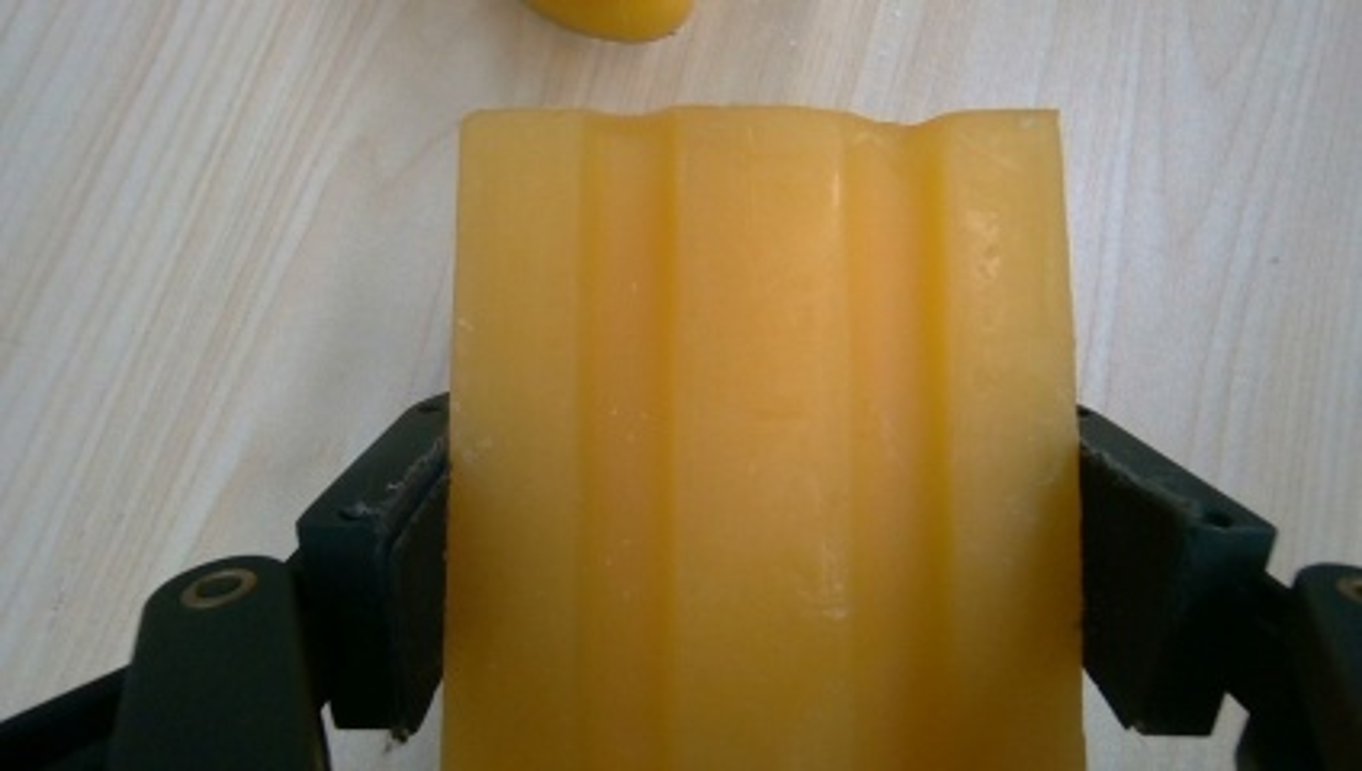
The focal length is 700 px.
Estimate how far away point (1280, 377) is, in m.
0.15
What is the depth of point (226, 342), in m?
0.16
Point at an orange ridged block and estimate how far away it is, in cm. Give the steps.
Location: (756, 435)
Edges: (451, 438), (1074, 438)
Apparent size = 1074 - 451 = 623 px
True size ≈ 6.7 cm
Distance = focal length * true size / apparent size = 700 * 6.7 / 623 = 7.5 cm
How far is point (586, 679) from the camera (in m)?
0.07
